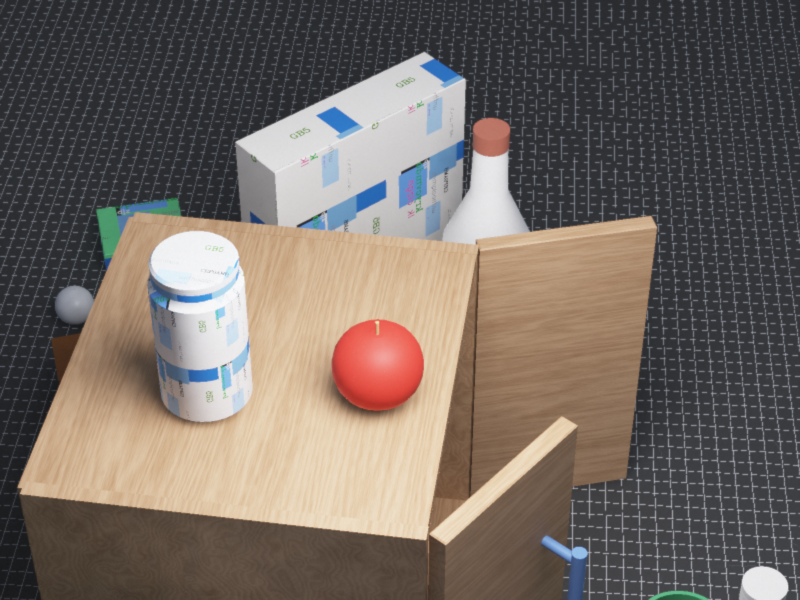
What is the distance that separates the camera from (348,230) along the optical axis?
153.7cm

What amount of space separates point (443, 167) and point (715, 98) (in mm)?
533

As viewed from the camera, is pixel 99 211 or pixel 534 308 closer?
pixel 534 308

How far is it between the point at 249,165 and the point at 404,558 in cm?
43.5

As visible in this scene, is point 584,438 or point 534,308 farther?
point 584,438

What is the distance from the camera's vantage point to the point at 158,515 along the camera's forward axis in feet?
3.819

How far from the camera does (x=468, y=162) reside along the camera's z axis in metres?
1.909

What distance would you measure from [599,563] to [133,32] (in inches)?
36.77

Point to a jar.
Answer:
(200, 326)

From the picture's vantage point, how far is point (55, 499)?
1.169 meters

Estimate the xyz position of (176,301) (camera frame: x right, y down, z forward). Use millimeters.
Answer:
(-143, 1, 1147)

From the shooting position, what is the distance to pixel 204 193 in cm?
187.0

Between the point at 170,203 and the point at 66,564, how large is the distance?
66.3 centimetres

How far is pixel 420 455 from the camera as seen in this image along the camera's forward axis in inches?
47.10

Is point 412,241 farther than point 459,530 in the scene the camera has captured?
Yes

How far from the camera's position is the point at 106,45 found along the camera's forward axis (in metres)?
2.075

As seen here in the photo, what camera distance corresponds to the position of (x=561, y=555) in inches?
49.33

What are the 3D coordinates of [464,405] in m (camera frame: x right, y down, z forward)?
(0.053, 0.086, 1.460)
